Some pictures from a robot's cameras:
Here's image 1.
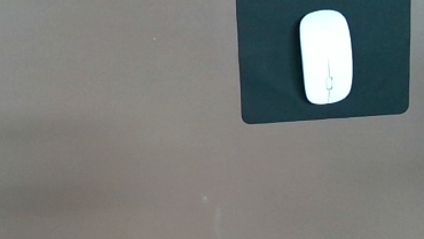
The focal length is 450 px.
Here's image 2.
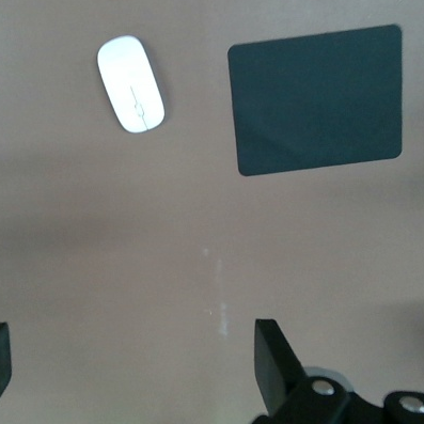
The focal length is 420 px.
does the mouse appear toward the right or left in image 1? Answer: right
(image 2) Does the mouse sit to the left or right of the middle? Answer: left
